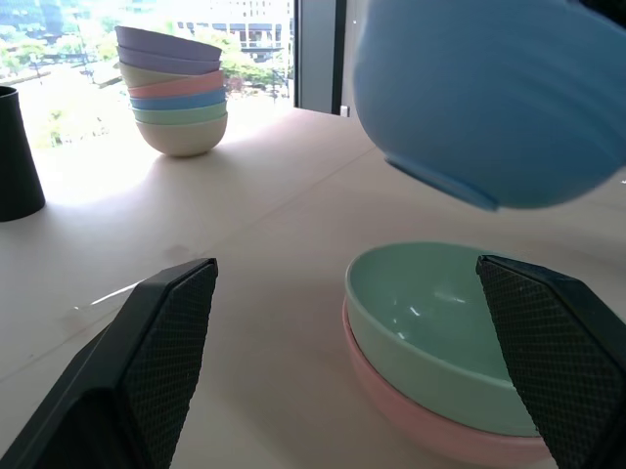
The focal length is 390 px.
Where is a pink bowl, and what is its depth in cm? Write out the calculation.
Pixel: (209, 82)
Endpoints: (132, 97), (223, 79)
Span in the image = sqrt((223 - 132)^2 + (97 - 79)^2) = 93 px
True span: about 12.6 cm
Distance from the camera = focal length * true span / span in the image = 390 * 12.6 / 93 = 52.8 cm
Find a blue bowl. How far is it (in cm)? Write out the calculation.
Pixel: (190, 102)
Endpoints: (133, 106), (225, 96)
Span in the image = sqrt((225 - 133)^2 + (106 - 96)^2) = 93 px
True span: about 12.8 cm
Distance from the camera = focal length * true span / span in the image = 390 * 12.8 / 93 = 53.7 cm
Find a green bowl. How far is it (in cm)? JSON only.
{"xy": [418, 313], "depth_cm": 25.5}
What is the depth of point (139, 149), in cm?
58.4
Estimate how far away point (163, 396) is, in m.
0.07
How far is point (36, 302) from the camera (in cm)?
28.6
